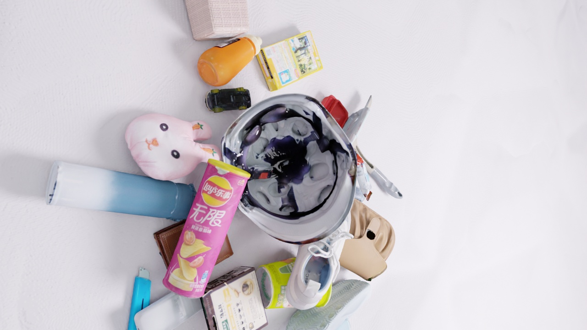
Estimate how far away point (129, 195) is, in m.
0.614
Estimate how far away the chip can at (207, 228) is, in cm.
66.9
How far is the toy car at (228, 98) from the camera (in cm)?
77.4
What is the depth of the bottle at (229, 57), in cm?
77.3
